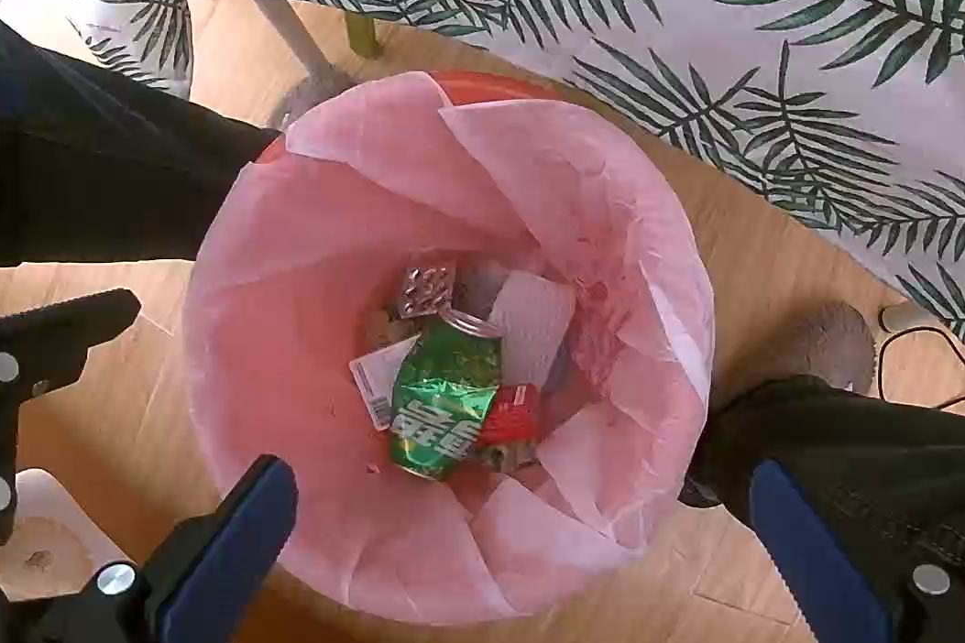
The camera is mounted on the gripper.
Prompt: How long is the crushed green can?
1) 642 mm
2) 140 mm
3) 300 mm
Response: 2)

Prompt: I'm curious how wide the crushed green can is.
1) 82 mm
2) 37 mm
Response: 1)

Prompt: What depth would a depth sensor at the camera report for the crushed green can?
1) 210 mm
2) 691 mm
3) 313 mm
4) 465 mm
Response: 4)

